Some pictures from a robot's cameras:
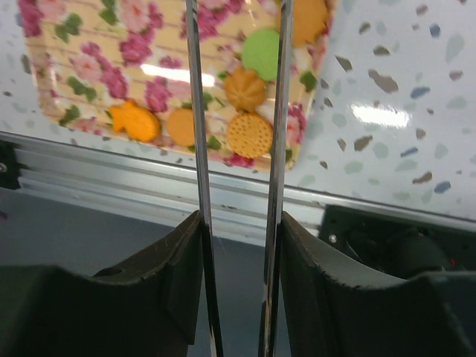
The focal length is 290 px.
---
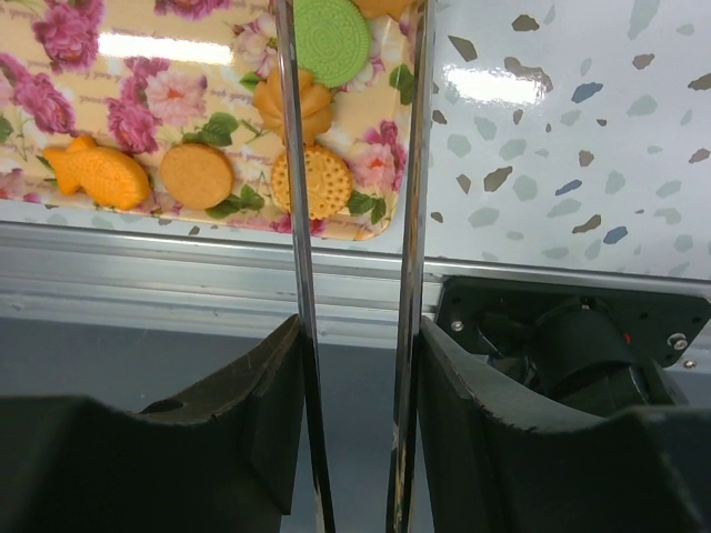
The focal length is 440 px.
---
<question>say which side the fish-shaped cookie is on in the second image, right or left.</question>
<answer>left</answer>
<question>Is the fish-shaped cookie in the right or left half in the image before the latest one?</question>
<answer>left</answer>
